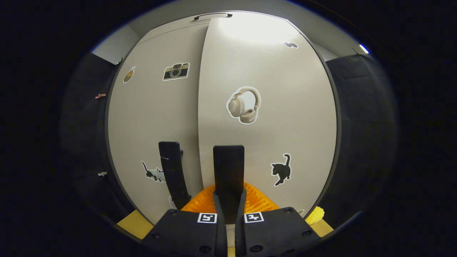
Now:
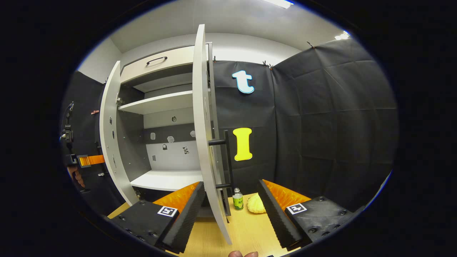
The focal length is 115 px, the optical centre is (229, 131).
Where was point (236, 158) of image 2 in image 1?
hidden
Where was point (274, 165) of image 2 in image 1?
hidden
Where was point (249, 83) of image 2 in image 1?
hidden
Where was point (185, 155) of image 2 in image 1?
hidden
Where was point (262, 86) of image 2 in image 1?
hidden
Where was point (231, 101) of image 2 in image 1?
hidden
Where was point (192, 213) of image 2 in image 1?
on the gripper
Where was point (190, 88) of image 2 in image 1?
hidden
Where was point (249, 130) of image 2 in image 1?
hidden
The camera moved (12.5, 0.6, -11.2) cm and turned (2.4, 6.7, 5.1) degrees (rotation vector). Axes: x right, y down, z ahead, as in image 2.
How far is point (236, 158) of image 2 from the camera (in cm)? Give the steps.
Match in image 1: hidden, so can't triangulate
Depth ≈ 91.5 cm
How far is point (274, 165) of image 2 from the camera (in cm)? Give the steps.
Match in image 1: hidden, so can't triangulate
Depth ≈ 100.6 cm
